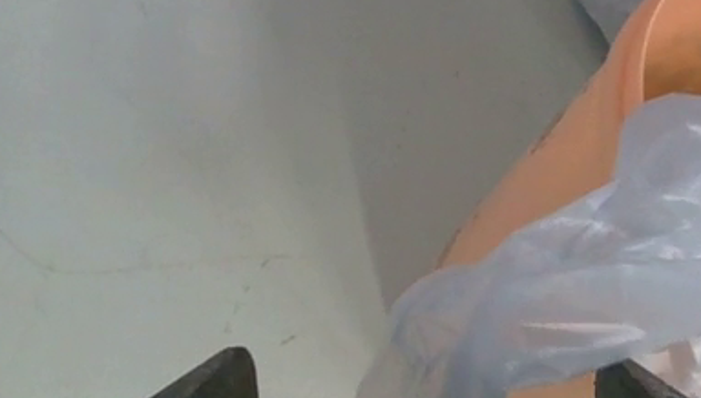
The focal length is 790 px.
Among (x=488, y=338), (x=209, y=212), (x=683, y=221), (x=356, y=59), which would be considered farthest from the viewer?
(x=356, y=59)

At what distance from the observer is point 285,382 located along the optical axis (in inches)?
16.99

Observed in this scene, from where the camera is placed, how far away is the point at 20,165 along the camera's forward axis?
0.442m

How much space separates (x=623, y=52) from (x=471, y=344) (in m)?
0.180

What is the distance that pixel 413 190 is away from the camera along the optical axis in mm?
517

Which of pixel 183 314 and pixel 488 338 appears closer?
pixel 488 338

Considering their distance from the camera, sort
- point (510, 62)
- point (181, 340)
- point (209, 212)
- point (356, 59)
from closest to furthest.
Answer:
point (181, 340) → point (209, 212) → point (356, 59) → point (510, 62)

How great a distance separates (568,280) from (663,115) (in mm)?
76

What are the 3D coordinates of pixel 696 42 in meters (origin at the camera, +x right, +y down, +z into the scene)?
(0.168, -0.076, 0.373)

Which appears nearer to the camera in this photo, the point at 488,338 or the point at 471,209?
the point at 488,338

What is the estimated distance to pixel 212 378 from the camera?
12.8cm

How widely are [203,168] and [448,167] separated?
163 mm

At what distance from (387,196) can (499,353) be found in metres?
0.372

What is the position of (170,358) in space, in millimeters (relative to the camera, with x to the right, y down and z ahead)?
(-94, 85, 419)

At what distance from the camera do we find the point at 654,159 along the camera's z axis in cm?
18.8

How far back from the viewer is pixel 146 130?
47.6cm

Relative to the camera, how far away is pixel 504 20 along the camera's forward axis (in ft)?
2.022

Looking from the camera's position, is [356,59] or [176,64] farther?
[356,59]

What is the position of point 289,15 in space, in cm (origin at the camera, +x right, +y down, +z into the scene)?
(-3.9, -12.2, 54.8)

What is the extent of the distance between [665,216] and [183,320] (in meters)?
0.309

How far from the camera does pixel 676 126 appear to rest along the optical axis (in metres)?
0.197

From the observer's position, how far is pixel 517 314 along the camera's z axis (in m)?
0.143

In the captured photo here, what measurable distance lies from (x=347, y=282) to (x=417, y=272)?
47 millimetres
